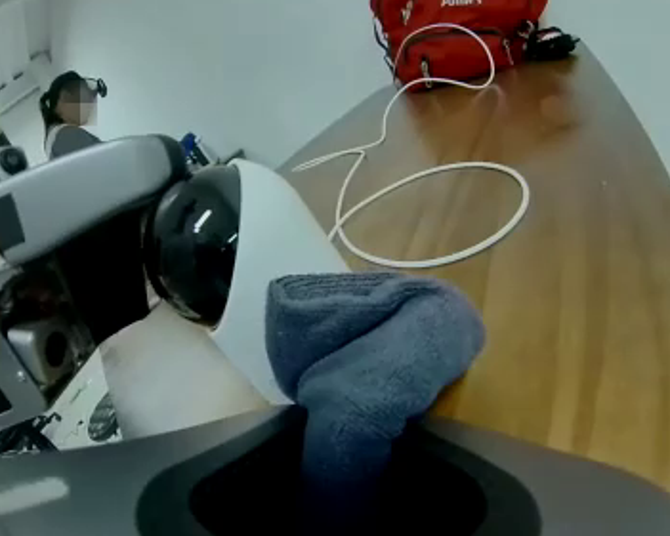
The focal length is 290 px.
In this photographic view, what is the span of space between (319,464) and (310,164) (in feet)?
1.57

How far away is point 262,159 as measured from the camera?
148.0 cm

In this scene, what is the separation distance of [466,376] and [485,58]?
22.10 inches

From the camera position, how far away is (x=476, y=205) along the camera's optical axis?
0.19m

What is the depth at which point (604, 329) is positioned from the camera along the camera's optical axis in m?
0.09

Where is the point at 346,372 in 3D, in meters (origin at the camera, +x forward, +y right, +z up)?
(0.082, 0.003, -0.031)

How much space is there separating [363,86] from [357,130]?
542 millimetres

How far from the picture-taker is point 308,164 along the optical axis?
497 millimetres

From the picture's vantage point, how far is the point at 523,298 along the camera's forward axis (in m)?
0.12

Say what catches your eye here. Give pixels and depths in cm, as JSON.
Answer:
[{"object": "bunched cloth", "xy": [363, 346], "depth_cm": 8.8}]

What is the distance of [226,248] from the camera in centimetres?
10.0

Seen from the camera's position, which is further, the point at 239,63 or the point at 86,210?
the point at 239,63

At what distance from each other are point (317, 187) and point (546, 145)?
26.7 centimetres

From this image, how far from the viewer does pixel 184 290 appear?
0.10 metres

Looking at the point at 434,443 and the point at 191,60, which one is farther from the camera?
the point at 191,60

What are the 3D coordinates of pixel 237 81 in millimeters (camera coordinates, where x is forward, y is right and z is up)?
(1156, -448, 852)

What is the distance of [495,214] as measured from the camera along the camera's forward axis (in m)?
0.17

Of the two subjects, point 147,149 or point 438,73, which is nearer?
point 147,149
